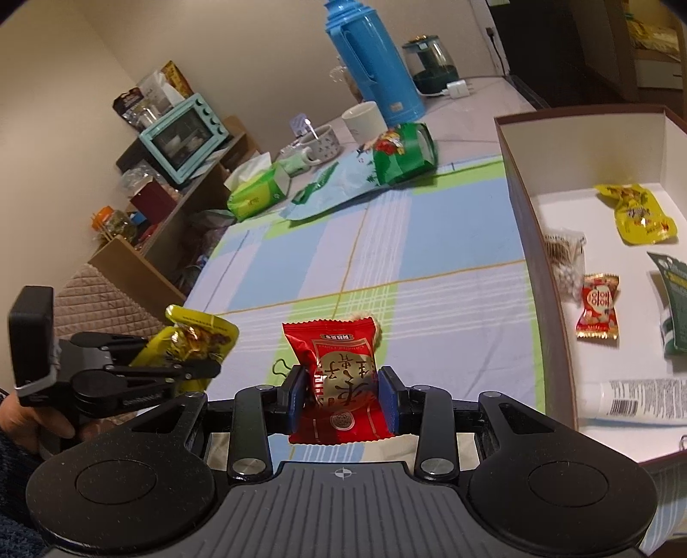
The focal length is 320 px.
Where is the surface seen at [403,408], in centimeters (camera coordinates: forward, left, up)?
(9.7, -2.0, -3.6)

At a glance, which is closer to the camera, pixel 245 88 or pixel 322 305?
pixel 322 305

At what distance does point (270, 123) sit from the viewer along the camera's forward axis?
137.4 cm

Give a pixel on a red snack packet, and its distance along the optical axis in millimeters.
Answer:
[337,365], 138 millimeters

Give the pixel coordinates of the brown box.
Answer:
(545, 275)

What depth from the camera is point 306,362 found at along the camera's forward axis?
139 mm

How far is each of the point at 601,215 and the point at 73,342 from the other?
571 millimetres

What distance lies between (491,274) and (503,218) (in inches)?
3.61

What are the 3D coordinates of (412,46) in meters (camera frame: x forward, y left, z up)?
(0.610, -0.177, 0.629)

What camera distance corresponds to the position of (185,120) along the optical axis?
118.1 cm

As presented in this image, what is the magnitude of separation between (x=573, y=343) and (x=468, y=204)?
0.235 metres

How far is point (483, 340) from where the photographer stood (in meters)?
0.273

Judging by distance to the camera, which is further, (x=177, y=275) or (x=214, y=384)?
(x=177, y=275)

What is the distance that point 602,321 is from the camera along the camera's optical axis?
0.207 metres

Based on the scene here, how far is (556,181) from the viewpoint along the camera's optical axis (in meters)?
0.316

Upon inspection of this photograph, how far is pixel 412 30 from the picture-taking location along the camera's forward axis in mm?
900

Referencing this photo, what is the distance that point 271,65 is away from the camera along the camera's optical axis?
3.677 feet

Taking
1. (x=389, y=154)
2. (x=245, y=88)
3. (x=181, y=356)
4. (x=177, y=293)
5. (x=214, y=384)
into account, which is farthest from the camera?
(x=245, y=88)

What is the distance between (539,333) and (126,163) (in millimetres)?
1539
